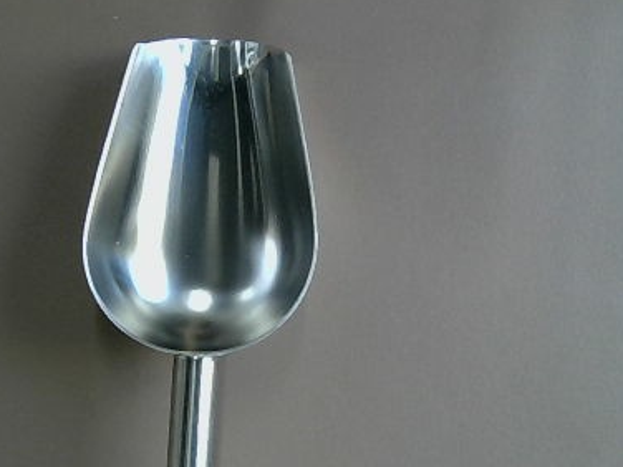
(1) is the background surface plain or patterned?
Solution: plain, no pattern
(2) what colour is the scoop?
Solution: silver
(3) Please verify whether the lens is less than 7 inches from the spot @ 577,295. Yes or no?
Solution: no
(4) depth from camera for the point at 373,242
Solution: Maybe 14.1 inches.
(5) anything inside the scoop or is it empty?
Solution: it's empty
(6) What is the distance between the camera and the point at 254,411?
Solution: Close to 13.8 inches.
